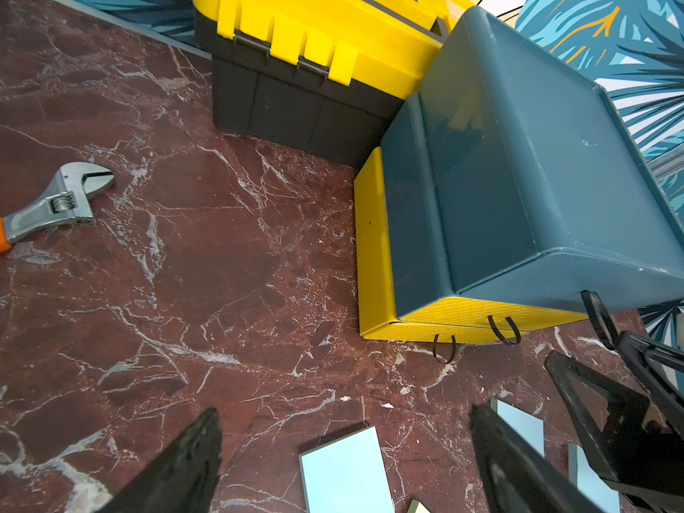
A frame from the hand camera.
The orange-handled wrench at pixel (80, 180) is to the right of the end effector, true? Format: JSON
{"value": false}
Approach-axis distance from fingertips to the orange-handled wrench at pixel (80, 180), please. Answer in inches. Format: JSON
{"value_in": 7.8}
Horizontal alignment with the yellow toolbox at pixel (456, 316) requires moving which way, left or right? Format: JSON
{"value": "right"}
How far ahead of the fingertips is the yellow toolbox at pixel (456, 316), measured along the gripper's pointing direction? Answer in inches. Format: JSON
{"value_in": 5.3}
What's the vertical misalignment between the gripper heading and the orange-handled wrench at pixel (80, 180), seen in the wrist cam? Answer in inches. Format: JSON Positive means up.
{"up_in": 1.1}
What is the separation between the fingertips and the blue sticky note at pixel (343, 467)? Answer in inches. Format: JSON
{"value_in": 8.4}
